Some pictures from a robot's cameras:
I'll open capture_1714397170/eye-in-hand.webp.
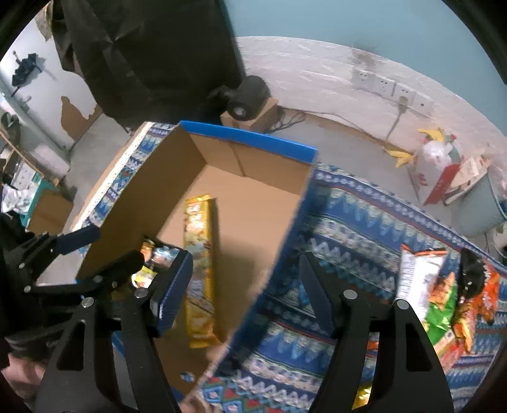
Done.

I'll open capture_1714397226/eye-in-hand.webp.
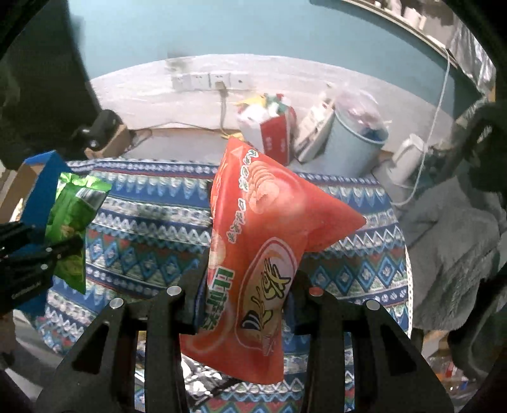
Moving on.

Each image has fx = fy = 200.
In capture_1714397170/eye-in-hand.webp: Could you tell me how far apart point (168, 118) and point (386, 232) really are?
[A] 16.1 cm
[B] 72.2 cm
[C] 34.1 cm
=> B
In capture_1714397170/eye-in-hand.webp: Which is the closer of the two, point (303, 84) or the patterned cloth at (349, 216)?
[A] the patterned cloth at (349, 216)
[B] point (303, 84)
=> A
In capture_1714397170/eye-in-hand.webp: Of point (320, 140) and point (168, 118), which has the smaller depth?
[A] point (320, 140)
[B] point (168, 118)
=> B
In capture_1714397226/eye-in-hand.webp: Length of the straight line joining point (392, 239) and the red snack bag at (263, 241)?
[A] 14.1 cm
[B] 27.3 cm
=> B
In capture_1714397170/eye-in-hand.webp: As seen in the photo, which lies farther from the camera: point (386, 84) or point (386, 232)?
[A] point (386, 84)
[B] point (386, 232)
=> A
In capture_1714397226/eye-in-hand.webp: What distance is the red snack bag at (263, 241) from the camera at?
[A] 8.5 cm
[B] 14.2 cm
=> A
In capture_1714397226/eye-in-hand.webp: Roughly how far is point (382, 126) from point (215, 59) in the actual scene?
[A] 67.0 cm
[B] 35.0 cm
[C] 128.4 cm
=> A
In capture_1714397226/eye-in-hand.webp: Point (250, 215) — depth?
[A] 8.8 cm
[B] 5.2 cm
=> A
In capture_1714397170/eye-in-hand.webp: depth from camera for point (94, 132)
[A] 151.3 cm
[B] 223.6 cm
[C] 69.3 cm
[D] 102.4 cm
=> A
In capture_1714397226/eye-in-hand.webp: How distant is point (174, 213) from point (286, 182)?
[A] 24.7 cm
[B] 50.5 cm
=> A
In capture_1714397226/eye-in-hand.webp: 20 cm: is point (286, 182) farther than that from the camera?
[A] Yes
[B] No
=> B
